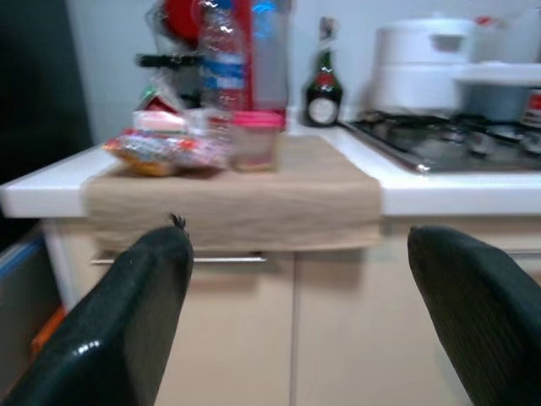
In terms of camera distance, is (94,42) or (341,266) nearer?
(341,266)

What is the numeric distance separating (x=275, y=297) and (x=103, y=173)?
0.25 m

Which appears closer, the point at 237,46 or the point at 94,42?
the point at 237,46

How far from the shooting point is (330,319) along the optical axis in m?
0.45

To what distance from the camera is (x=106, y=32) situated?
30.64 inches

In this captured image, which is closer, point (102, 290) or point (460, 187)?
point (102, 290)

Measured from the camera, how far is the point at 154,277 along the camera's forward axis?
0.231 ft

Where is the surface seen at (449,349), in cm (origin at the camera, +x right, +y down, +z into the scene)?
(4.1, 3.5, 8.1)

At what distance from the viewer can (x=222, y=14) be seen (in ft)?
1.54

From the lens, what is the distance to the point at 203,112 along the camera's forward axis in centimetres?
46.9

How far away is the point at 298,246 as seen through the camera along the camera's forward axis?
1.252ft

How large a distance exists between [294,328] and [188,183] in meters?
0.24

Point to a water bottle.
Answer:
[221, 72]

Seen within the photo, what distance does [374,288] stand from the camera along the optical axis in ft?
1.42

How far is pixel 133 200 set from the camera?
1.161ft

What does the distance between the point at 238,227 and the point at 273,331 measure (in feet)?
0.56

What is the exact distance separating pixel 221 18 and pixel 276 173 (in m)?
0.24

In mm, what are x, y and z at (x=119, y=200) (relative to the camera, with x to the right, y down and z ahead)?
(-158, -1, 355)
